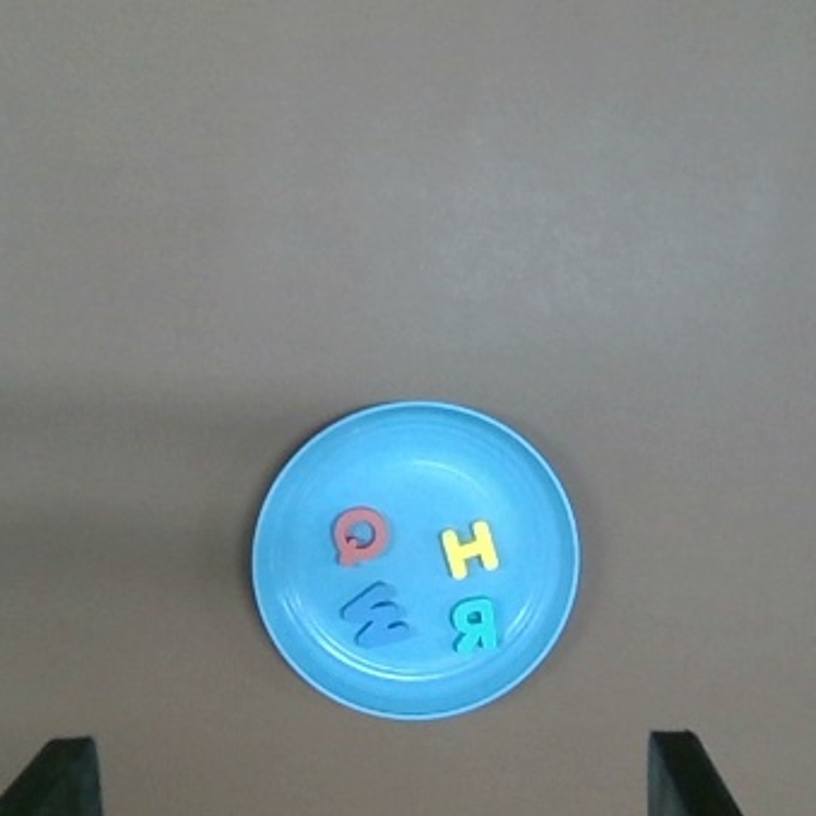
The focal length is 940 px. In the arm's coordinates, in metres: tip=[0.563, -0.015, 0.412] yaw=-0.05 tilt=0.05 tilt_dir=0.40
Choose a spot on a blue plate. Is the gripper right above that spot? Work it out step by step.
Blue plate: at (398, 458)
Spot straight below the gripper: (385, 443)
Gap right in the image ≈ 0.007 m
Gap up in the image ≈ -0.010 m
Image right, in the arm's axes = (cos(yaw), sin(yaw)) = (cos(-0.05), sin(-0.05)) = (0.999, -0.050)
Image up, in the arm's axes = (-sin(yaw), cos(yaw)) = (0.050, 0.999)
Move = gap right × image right + gap up × image up = 0.007 × (0.999, -0.050) + (-0.010) × (0.050, 0.999) = (0.006, -0.010) m
New position = tip + move = (0.563, -0.015) + (0.006, -0.010) = (0.569, -0.025) m
Length of the move = √(0.006² + (-0.010)²) = 0.012 m
Lined up (within 0.02 m)? 0.012 < 0.02, so yes
